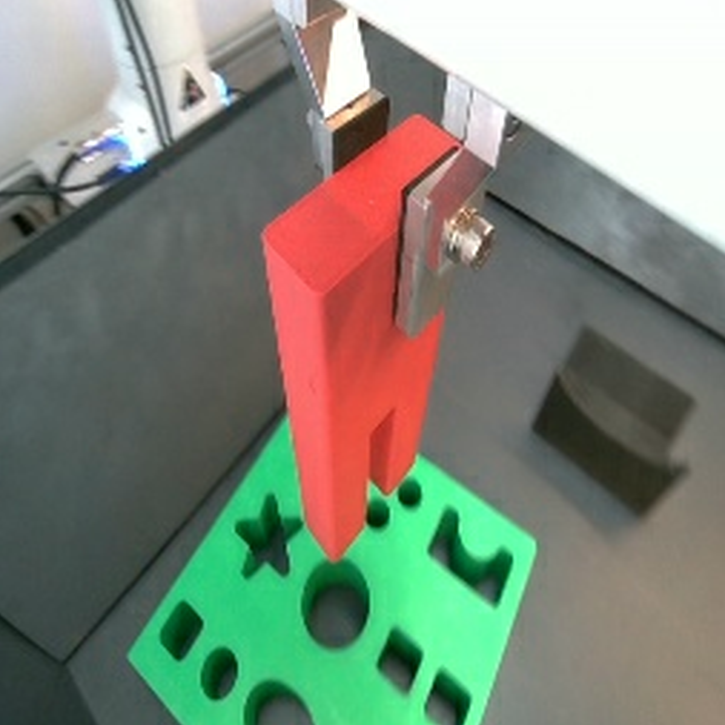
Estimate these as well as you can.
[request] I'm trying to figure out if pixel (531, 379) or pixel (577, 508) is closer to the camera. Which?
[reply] pixel (577, 508)
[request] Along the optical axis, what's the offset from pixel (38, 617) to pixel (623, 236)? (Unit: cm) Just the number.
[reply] 22.1
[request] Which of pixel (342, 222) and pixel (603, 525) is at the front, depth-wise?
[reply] pixel (342, 222)
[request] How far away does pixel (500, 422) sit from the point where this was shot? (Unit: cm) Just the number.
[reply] 47.9
